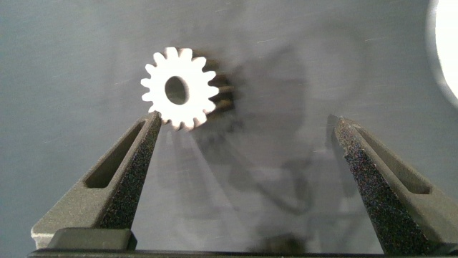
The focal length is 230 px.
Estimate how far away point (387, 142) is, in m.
0.14
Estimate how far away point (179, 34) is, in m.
0.13
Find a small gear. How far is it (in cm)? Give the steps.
Location: (182, 67)
Endpoints: (147, 64), (212, 110)
Span in the image = √((212 − 147)² + (110 − 64)²) = 80 px
Actual span ≈ 4.1 cm
Depth = focal length × actual span ÷ span in the image = 230 × 4.1 ÷ 80 = 11.8 cm
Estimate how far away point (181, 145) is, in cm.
14.5
